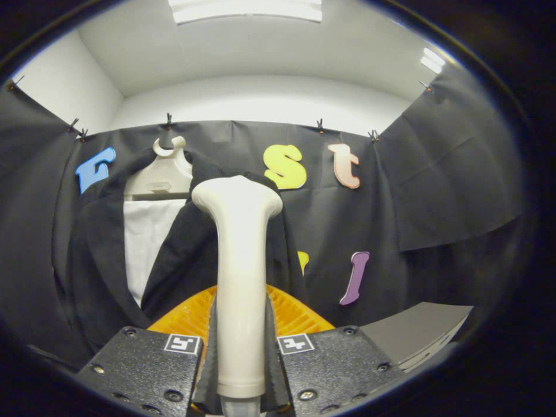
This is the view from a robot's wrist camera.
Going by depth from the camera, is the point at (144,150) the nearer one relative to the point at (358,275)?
yes
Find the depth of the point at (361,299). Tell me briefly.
About 79.5 cm from the camera.
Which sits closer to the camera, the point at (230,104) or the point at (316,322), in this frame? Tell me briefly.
The point at (316,322) is nearer.
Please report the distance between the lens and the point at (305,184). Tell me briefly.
Close to 83.3 cm.
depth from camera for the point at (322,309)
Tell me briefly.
It's about 69.7 cm away.
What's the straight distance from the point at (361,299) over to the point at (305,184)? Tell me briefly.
That's roughly 71.7 cm.
